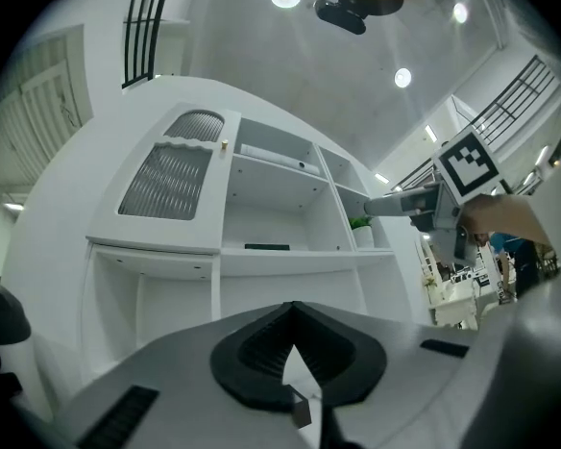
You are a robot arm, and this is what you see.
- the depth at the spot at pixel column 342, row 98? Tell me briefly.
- I'd estimate 298.0 cm.
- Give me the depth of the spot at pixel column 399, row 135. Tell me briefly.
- That's 328.4 cm.
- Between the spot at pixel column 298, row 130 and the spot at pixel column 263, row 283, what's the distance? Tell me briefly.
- My estimate is 157.1 cm.
